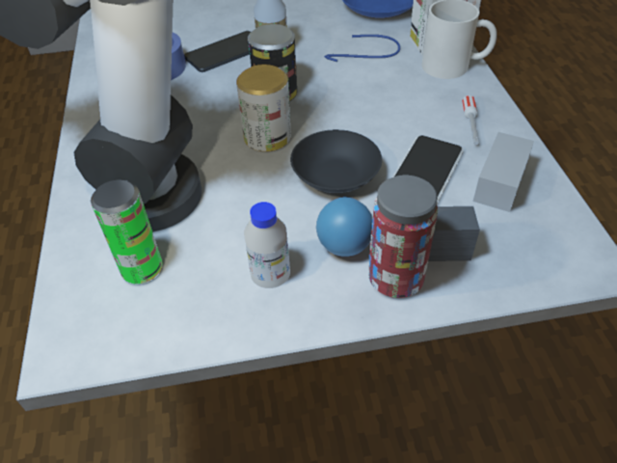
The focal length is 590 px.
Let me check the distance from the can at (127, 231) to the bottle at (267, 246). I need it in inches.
about 6 in
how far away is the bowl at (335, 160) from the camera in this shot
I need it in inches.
about 34 in
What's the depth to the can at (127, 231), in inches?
about 26 in
